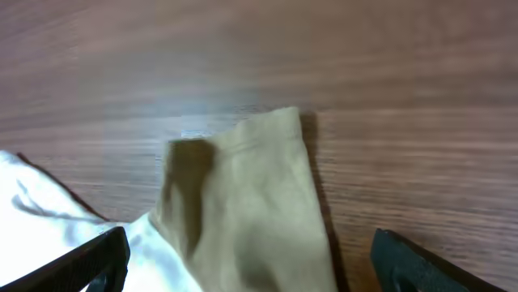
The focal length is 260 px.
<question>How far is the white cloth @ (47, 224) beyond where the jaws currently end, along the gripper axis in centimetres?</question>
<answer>6.1 centimetres</answer>
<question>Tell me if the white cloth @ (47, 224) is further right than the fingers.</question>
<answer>No</answer>
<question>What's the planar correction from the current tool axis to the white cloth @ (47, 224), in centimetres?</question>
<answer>Left: 13.8 centimetres / down: 4.7 centimetres</answer>
